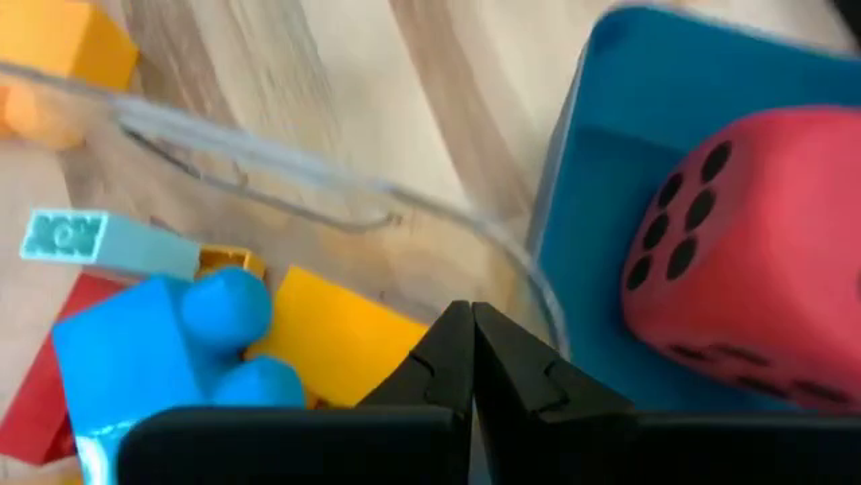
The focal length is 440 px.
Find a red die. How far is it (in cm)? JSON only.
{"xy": [743, 276], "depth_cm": 12.4}
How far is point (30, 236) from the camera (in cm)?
13.6
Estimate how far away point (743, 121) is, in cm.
14.8
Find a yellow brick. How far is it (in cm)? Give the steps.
Pixel: (339, 336)
Edge pixels: (311, 391), (359, 295)
Span in the image = √((359 - 311)² + (391 - 295)²) = 107 px
True span ≈ 3.7 cm
Depth = focal length · true span / span in the image = 440 · 3.7 / 107 = 15.2 cm
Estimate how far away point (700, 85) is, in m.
0.17
